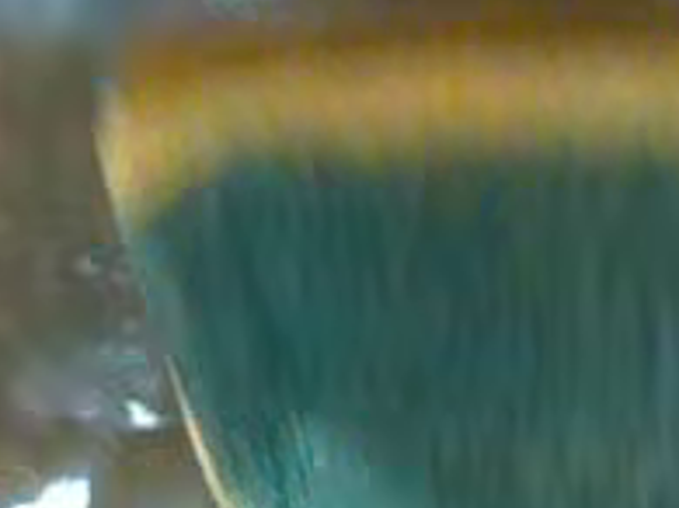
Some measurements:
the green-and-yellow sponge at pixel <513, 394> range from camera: 74mm.
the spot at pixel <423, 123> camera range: 68mm.
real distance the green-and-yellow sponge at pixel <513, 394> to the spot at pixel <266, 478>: 18mm.
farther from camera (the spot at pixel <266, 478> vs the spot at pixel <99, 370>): The spot at pixel <99, 370>.
